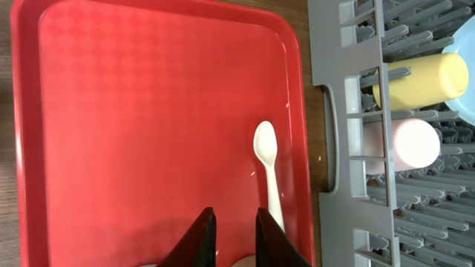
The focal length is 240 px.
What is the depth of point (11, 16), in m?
0.201
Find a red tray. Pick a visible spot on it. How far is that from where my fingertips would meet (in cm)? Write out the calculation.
Where the fingertips would meet: at (235, 219), depth ≈ 9.5 cm
Red tray: at (133, 111), depth ≈ 24.9 cm
Ahead = object depth - fingertip depth = 24.9 - 9.5 = 15.4 cm
Right of the fingertips ≈ -10.6 cm
Down from the fingertips ≈ -5.7 cm
Straight-line distance = √(ahead² + right² + down²) = √(15.4² + (-10.6)² + (-5.7)²) = 19.5 cm
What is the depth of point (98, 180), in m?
0.233
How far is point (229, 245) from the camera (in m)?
0.282
